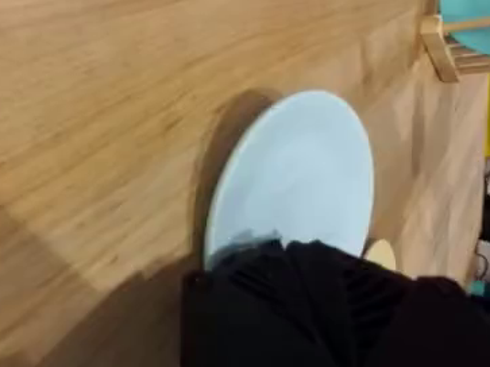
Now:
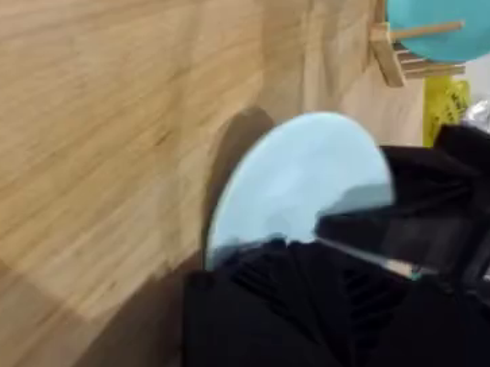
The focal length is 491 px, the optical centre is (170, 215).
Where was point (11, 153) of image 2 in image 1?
[17, 130]
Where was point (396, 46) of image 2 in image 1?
[448, 39]
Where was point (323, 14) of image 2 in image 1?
[361, 6]
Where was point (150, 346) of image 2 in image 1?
[153, 320]
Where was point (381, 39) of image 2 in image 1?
[431, 32]
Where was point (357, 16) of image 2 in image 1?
[403, 9]
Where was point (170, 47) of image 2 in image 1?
[183, 38]
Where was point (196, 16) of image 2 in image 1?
[212, 8]
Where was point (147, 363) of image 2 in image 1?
[149, 336]
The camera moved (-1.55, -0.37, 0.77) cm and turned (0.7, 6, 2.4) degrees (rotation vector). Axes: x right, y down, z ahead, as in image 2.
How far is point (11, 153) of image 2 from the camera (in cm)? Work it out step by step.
In image 1: (17, 130)
Lens distortion: small
With the camera's turn undone = (17, 130) rotated by (-0.7, -6, -2.4) degrees = (-45, 141)
Disparity in x = -45 - 11 = -56 px
Pixels from centre = -45 - 170 = -215 px
Depth = (focal length · move right - pixels from centre · move ahead) / disparity = (491 · (-1.55) - (-215) · 0.77) / (-56) = (-761.05 - (-165.55)) / (-56) = -595.5 / (-56) = 10.6 cm
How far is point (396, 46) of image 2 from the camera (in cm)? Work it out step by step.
In image 1: (448, 39)
Lens distortion: small
With the camera's turn undone = (448, 39) rotated by (-0.7, -6, -2.4) degrees = (376, 45)
Disparity in x = 376 - 396 = -20 px
Pixels from centre = 376 - 170 = 206 px
Depth = (focal length · move right - pixels from centre · move ahead) / disparity = (491 · (-1.55) - 206 · 0.77) / (-20) = (-761.05 - 158.62) / (-20) = -919.67 / (-20) = 46.0 cm
